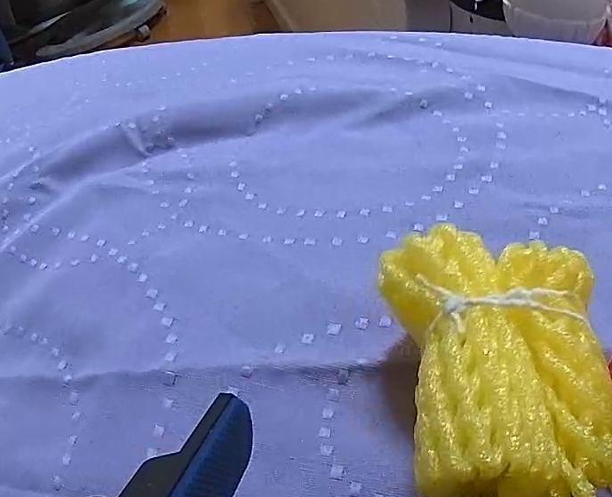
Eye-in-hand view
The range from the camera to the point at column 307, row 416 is 148 mm.
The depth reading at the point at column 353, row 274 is 181 mm.
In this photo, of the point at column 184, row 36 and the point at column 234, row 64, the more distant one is the point at column 184, row 36.
